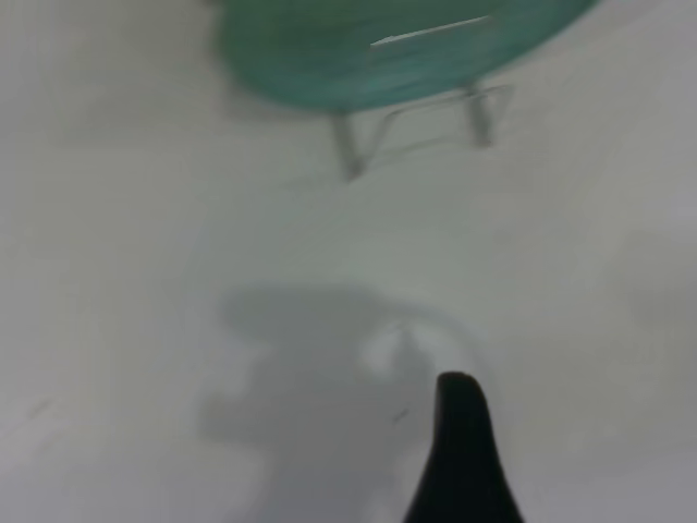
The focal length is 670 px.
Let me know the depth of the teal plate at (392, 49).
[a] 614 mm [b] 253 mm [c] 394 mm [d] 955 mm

c

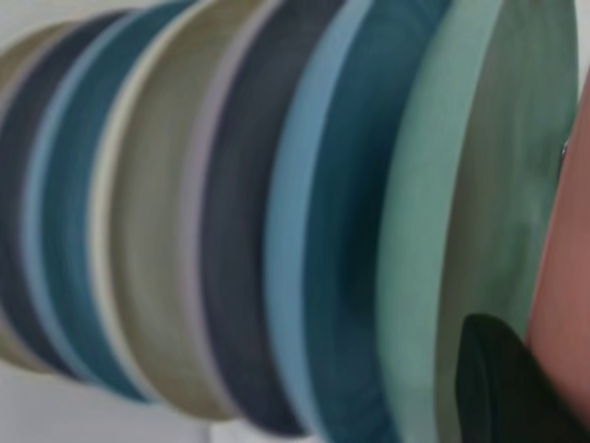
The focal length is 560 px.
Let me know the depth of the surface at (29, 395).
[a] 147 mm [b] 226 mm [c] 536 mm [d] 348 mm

d

